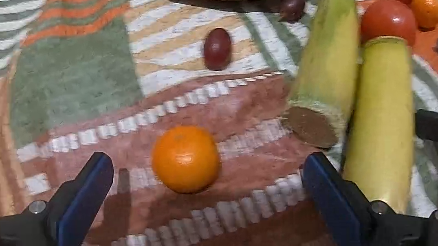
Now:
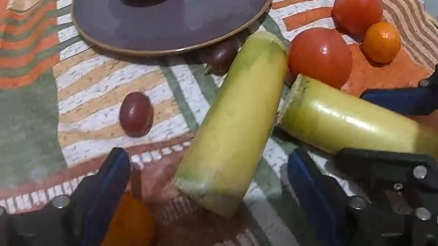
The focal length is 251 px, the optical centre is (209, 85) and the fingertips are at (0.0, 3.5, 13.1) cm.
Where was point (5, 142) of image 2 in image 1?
[72, 79]
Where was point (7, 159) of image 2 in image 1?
[74, 94]
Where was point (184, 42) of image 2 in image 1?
out of view
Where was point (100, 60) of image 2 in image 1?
[176, 6]
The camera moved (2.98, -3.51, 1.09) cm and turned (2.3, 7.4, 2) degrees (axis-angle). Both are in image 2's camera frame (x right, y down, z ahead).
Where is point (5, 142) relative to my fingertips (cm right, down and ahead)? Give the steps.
Same point in image 1: (72, 79)
Lens distortion: too large to triangulate
Depth by eye ≈ 13.0 cm
Right of the camera ≈ -14.4 cm
Down from the camera ≈ 4.0 cm
From the fingertips = (right, down, depth) − fingertips = (-14.4, 4.0, 13.0) − (0.0, 3.5, 13.1) = (-14.4, 0.5, -0.1) cm
Between the fingers? no
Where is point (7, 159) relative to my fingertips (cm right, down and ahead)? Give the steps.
Same point in image 1: (74, 94)
Lens distortion: too large to triangulate
Depth by eye ≈ 12.4 cm
Right of the camera ≈ -13.7 cm
Down from the camera ≈ 5.0 cm
From the fingertips = (right, down, depth) − fingertips = (-13.7, 5.0, 12.4) − (0.0, 3.5, 13.1) = (-13.7, 1.5, -0.7) cm
Between the fingers? no
